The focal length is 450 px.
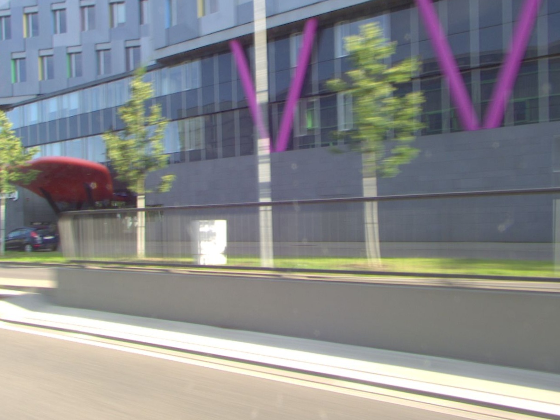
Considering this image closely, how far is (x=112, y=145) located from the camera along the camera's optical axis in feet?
52.9

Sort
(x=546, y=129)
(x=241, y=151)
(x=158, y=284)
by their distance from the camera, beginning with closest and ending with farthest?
(x=158, y=284), (x=546, y=129), (x=241, y=151)

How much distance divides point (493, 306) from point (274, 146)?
907 inches

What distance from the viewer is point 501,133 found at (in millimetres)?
20554

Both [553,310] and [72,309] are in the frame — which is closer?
[553,310]

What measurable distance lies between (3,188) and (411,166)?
19676 millimetres

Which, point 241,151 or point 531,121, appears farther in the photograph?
point 241,151

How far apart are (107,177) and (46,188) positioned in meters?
7.64

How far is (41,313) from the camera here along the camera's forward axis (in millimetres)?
7515

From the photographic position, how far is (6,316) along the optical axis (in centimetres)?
734

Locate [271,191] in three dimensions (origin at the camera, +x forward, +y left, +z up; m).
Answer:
(26.08, 0.50, 0.98)

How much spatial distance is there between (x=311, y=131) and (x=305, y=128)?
16.1 feet

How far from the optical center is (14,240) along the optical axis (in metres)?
24.3

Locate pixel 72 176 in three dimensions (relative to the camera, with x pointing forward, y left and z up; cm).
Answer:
(3119, 1451, 224)

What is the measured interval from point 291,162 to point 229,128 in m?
5.59

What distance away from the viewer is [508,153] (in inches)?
806

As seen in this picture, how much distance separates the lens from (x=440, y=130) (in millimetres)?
22881

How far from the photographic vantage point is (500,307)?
186 inches

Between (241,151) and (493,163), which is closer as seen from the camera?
(493,163)

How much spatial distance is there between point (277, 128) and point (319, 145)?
2.93 m

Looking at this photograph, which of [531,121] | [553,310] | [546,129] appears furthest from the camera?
[531,121]

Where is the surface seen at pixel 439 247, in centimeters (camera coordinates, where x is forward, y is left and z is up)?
(1882, -648, -150)

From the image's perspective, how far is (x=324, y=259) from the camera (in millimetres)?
15493
